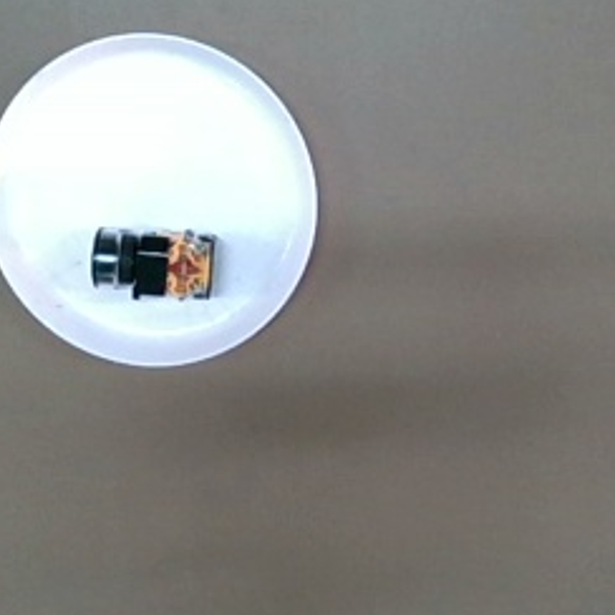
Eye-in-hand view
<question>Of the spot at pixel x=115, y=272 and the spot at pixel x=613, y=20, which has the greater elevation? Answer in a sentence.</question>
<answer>The spot at pixel x=115, y=272 is higher.</answer>
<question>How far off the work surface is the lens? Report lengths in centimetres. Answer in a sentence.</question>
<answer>It's 55.5 centimeters up.</answer>
